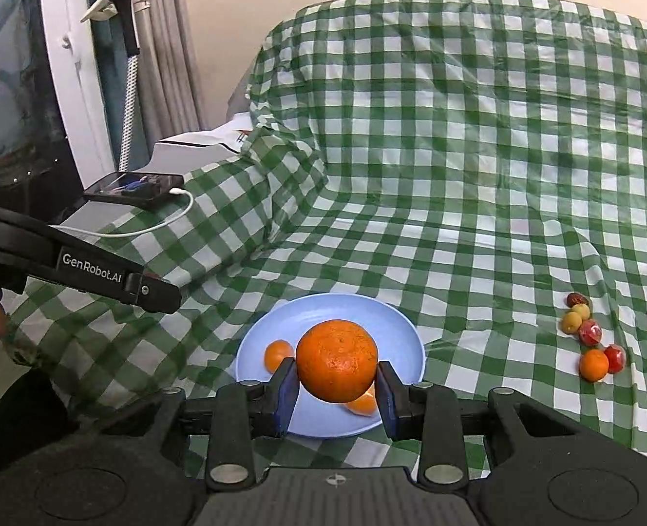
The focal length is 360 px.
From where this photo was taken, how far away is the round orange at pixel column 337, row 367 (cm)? It's 12 cm away.
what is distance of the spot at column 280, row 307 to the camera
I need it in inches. I'd estimate 17 in.
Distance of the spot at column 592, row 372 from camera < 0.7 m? Yes.
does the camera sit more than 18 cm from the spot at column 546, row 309 Yes.
